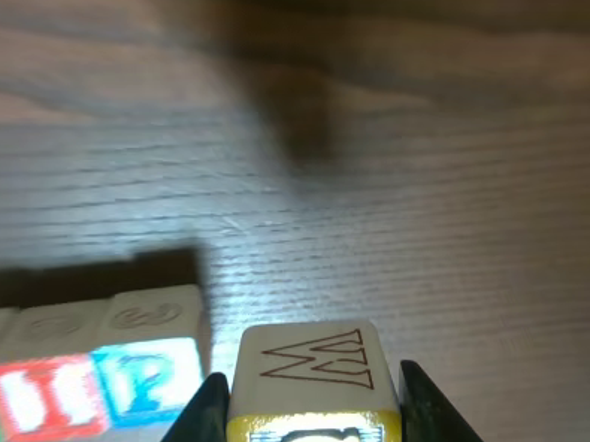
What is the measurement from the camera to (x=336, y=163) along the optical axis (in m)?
0.153

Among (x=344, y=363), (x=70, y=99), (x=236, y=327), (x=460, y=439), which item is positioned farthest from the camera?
(x=236, y=327)

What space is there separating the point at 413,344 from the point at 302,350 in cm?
9.7

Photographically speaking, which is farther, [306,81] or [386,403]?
[306,81]

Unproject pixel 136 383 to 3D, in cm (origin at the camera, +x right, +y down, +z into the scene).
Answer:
(-4.6, 4.7, 13.9)

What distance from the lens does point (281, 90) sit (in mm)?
143

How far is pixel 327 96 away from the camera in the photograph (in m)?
0.145

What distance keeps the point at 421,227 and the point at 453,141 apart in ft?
0.100

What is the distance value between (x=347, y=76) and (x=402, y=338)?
98 millimetres

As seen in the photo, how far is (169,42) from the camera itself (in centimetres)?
13.5

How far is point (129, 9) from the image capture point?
131mm

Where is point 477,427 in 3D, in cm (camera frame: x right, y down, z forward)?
(7.8, 8.9, 20.3)

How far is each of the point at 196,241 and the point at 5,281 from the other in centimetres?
6.2

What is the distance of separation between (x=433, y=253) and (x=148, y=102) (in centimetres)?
10.5

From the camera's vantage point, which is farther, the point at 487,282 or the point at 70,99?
the point at 487,282

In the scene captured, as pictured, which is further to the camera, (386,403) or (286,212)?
(286,212)

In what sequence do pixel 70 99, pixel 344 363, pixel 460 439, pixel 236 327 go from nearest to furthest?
1. pixel 460 439
2. pixel 344 363
3. pixel 70 99
4. pixel 236 327

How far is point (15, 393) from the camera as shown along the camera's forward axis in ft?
0.446

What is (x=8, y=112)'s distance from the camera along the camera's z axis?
0.448ft

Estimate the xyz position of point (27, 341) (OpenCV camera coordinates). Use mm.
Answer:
(-79, 36, 142)

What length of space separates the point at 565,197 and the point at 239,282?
11.6 cm

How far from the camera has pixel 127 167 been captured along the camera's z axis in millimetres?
146

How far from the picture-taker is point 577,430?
21.1 cm
